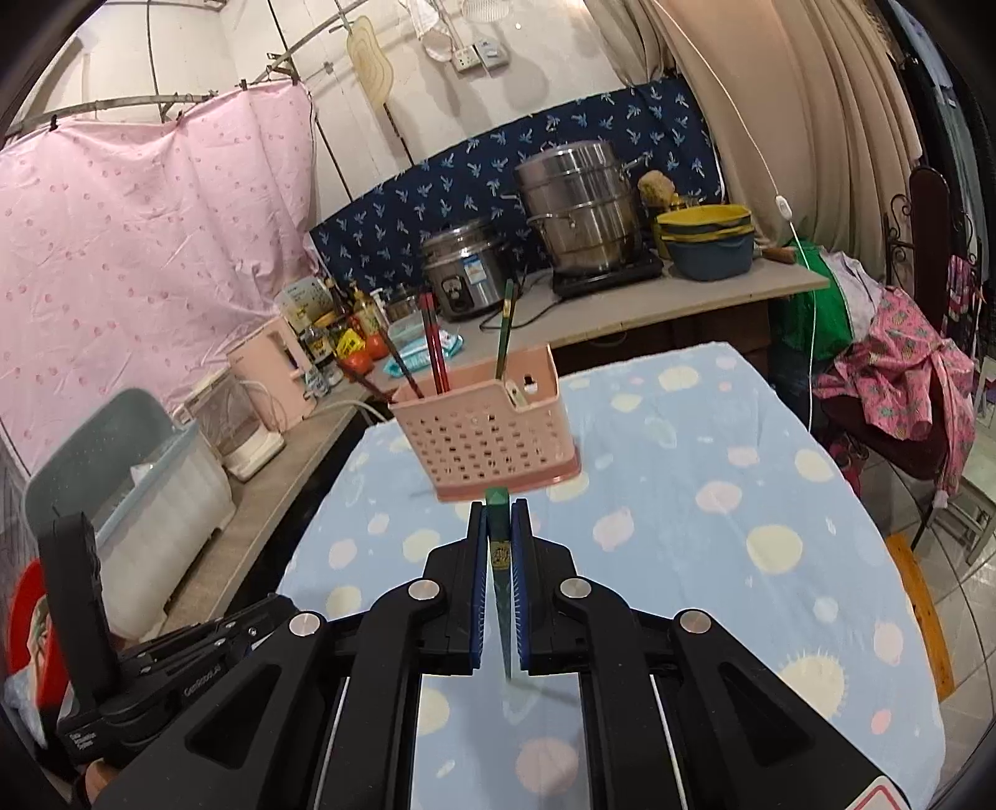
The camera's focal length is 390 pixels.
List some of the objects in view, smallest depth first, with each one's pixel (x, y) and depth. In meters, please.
- pink plastic basket: [470, 438], 0.424 m
- silver rice cooker: [466, 268], 0.976 m

